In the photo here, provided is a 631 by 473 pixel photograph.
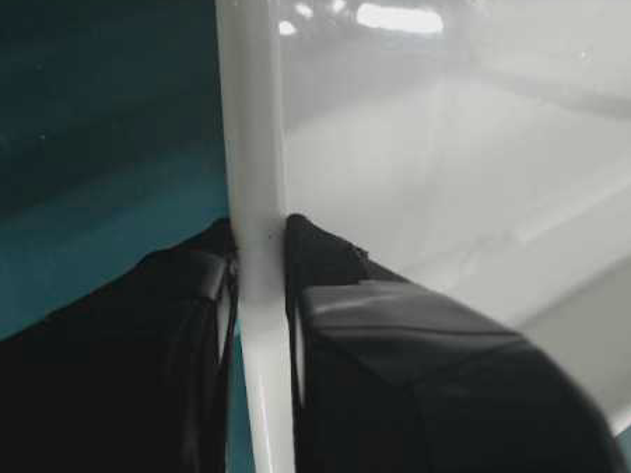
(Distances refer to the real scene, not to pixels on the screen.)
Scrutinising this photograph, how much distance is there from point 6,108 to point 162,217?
0.129ft

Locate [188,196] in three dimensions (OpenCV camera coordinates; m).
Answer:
(-0.025, -0.008, 0.175)

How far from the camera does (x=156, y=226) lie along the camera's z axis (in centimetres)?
17.4

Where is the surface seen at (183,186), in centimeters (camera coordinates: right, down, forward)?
(-2.6, -1.0, 17.4)

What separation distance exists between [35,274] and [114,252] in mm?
16

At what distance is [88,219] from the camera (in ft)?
0.542

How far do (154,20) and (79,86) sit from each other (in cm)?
1.8

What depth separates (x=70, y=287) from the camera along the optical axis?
17.0cm

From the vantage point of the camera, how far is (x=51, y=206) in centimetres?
16.0

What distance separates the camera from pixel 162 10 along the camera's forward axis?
155 millimetres

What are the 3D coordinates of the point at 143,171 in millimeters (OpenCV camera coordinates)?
(-33, -12, 167)

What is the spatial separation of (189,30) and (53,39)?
0.025 metres

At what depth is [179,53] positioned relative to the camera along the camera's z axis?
161 millimetres

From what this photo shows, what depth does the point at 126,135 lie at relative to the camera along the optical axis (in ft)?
0.532

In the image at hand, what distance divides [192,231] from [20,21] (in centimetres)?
5.6

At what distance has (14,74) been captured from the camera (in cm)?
14.6

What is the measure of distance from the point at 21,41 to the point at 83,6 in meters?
0.012

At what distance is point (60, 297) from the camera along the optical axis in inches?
6.66
